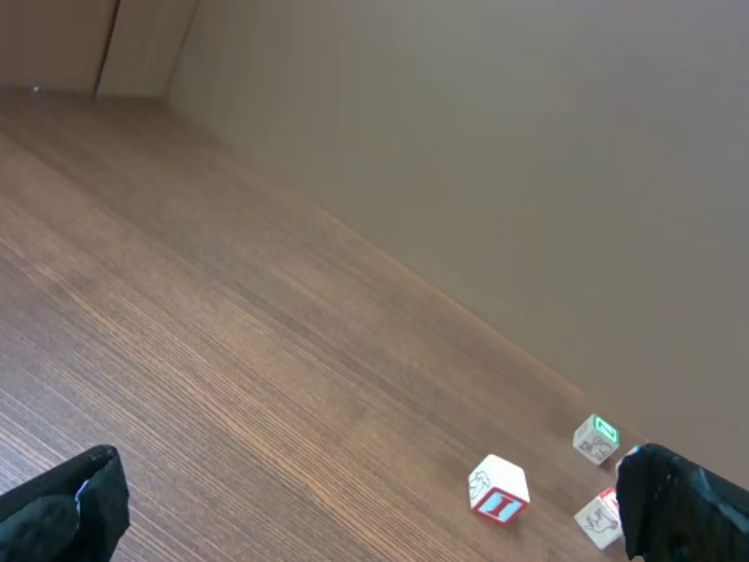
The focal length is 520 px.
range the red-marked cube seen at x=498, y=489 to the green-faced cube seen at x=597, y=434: 18.9 cm.
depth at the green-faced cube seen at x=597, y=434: 49.2 cm.
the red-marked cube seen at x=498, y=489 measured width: 4.5 cm.
